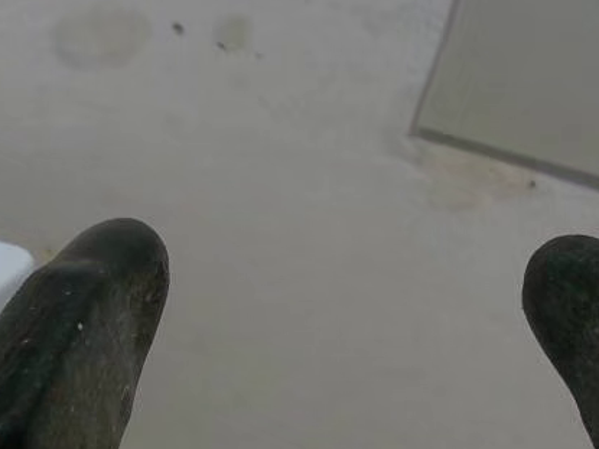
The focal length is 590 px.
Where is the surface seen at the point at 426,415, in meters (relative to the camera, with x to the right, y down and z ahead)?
(0.107, 0.159, 0.494)

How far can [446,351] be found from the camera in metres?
0.470

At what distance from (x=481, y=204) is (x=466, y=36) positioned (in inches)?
4.67

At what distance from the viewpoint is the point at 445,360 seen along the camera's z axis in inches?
18.62

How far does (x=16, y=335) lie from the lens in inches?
2.57

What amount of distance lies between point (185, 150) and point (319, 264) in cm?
13.7

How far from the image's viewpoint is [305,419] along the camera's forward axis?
518 mm

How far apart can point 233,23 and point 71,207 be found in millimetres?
206

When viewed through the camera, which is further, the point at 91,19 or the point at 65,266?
the point at 91,19

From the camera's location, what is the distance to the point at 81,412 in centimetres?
6.9

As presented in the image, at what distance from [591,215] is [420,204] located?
0.119 m

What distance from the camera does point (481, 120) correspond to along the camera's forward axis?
40.1 centimetres

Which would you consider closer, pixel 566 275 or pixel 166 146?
pixel 566 275

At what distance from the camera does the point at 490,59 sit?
386mm

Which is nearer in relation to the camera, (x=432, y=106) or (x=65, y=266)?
(x=65, y=266)

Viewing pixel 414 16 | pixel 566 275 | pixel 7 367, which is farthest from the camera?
pixel 414 16

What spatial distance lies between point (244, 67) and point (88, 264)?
36.2 centimetres

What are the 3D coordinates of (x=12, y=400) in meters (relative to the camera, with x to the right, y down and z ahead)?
(-0.028, 0.017, 0.058)

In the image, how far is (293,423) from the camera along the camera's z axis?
0.522 m

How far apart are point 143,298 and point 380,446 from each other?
471mm

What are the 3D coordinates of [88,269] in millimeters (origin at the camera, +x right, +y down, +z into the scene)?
(-28, 6, 78)

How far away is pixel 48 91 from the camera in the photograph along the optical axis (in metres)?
0.457

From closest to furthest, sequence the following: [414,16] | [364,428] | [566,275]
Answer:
[566,275] → [414,16] → [364,428]
